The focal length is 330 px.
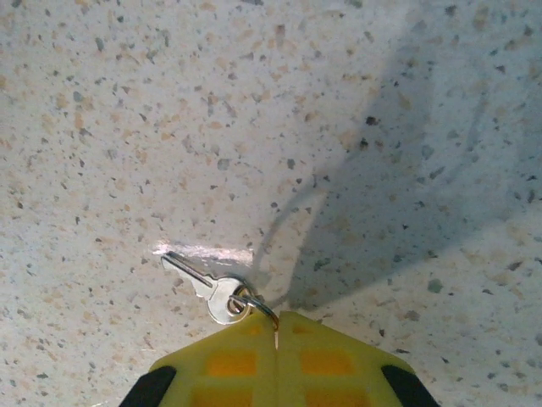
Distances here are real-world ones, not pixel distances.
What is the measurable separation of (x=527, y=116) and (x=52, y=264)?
0.14 metres

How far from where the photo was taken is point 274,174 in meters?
0.09

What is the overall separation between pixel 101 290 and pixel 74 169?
41 millimetres

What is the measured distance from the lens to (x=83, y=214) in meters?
0.10

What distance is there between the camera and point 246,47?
3.04 inches

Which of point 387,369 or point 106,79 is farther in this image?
point 106,79

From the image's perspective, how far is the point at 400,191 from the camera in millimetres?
78

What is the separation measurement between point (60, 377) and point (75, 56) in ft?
0.39

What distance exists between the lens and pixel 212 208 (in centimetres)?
9.2

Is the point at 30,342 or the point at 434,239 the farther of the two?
the point at 30,342

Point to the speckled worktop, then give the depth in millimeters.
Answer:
(381, 102), 74 millimeters

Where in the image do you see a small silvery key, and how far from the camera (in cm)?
(203,284), 9.9 cm

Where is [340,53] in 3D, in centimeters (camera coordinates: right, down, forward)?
(1.5, -3.4, 7.3)

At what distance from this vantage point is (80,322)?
117mm

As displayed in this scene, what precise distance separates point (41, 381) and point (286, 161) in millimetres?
136

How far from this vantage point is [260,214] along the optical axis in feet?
0.29

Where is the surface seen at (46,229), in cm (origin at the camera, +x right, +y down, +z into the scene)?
(-7.5, 0.7, 10.8)

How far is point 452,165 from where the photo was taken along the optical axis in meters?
0.07

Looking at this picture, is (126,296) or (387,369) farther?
(126,296)
